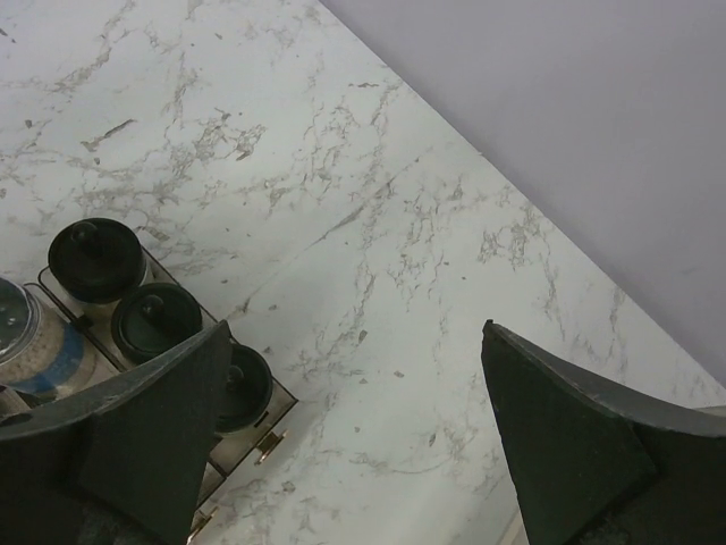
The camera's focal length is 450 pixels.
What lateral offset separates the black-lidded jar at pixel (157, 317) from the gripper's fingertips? Left by 5.6 in.
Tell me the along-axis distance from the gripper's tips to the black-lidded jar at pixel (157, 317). 3.9 in.
